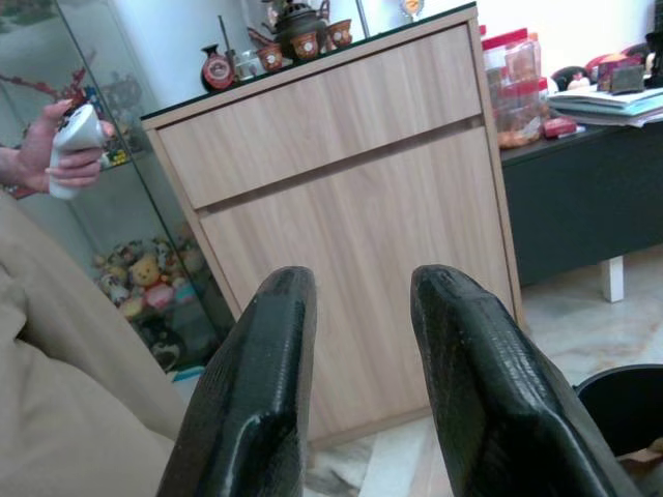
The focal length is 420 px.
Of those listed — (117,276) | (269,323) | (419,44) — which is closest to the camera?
(269,323)

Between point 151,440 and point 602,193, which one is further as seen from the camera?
point 602,193

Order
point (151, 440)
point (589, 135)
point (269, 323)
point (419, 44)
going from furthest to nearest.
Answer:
point (589, 135)
point (419, 44)
point (151, 440)
point (269, 323)

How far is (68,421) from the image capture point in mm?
369

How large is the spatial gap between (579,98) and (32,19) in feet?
4.490

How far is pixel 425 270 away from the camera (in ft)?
0.309

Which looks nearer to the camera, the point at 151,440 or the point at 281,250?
the point at 151,440

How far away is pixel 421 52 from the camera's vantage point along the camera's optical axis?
2.299 ft

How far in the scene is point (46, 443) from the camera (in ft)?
1.143

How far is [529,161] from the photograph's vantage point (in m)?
0.935

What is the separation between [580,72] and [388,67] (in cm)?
79.2

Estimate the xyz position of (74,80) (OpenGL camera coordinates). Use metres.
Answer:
(-0.689, 0.444, -1.120)

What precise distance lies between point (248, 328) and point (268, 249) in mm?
750

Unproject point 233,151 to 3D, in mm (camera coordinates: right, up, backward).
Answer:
(-174, 166, -734)

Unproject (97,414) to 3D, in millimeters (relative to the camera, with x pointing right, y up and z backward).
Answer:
(-219, -156, -393)

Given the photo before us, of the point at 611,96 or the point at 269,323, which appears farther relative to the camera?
the point at 611,96

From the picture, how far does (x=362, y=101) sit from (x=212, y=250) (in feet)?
1.258

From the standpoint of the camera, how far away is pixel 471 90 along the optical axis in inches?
28.84

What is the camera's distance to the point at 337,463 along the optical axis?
40.08 inches

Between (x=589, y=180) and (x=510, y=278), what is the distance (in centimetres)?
31.4

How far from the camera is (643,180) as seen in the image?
966 mm

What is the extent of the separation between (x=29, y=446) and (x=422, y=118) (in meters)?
0.687

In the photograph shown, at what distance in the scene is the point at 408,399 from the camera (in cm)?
98.2
